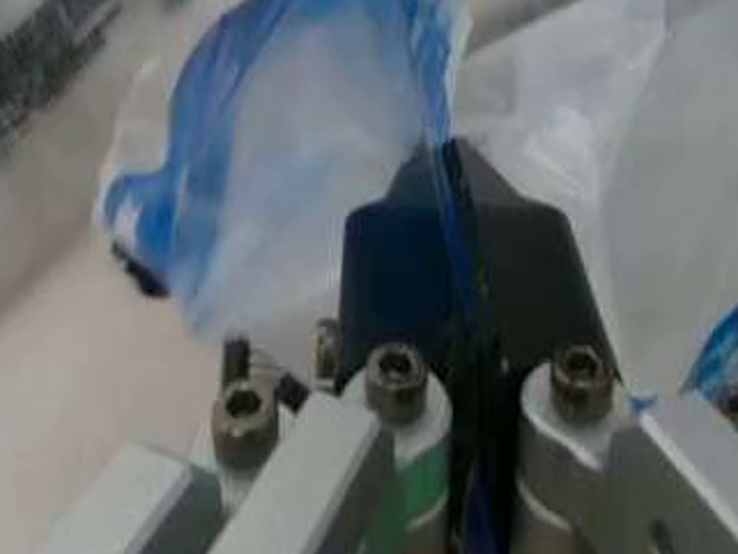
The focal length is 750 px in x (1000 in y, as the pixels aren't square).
Q1. What's the distance from my viewpoint to the point at (56, 237) (centimetres)?
A1. 41.8 centimeters.

Q2. Depth estimate for the point at (56, 189), please. I need it in centimetres.
A2. 40.8 centimeters.

Q3. Given the point at (401, 403) and the point at (63, 86), return the one farther from the camera.
A3. The point at (63, 86).

Q4. Quick one: depth of the point at (391, 405) (centimetres)?
A4. 9.1 centimeters.

Q5. Give me the direct distance from the point at (79, 143) to the point at (401, 403). I need it in centimetres.
A5. 36.7 centimeters.

Q6. Could you estimate how far the point at (116, 54) is from the camera (centimetres)?
A6. 42.1 centimeters.

Q7. The point at (56, 237) from the point at (56, 189), distance (centimetres)?
A7. 2.2 centimeters.

Q8. Camera distance of the point at (79, 143) (centimetres)?
A8. 41.2 centimeters.

